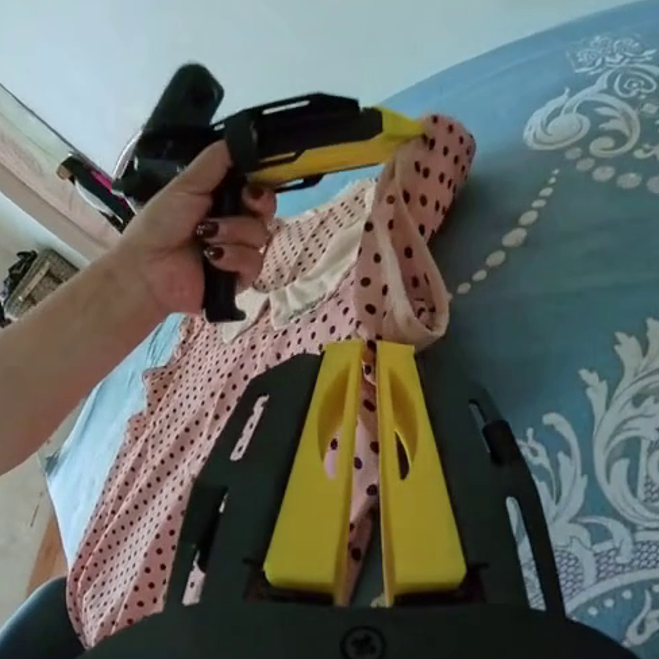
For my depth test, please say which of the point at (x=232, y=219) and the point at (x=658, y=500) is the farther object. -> The point at (x=232, y=219) sits farther back.
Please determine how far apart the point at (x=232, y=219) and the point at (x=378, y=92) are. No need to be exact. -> Around 0.75 meters, point to point.
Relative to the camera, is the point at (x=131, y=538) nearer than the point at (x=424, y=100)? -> Yes.
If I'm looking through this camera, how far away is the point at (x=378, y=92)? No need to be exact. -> I'd estimate 0.79 meters.
